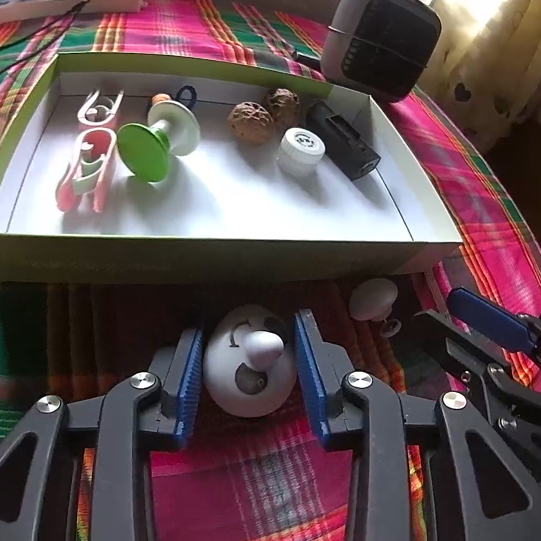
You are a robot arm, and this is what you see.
Please work out how wide the white cap at (300, 151) is. Answer in cm.
Just about 2.6 centimetres.

For this photo, is the white egg-shaped toy at (248, 356) or the shallow green-walled box at (228, 216) closer to the camera?
The closer one is the white egg-shaped toy.

Which object has the greater depth, the white cap at (300, 151) or the plaid cloth at (276, 494)?
The white cap, it's more distant.

